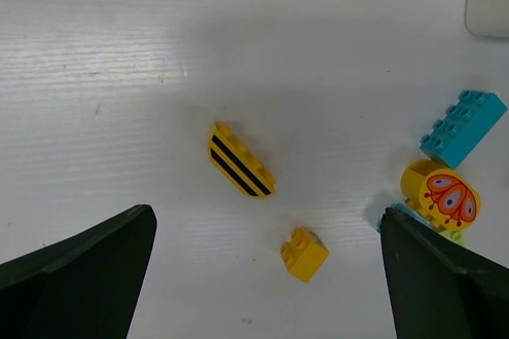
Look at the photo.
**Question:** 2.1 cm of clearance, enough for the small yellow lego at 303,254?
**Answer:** No

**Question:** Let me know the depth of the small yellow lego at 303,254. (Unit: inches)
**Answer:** About 12.3 in.

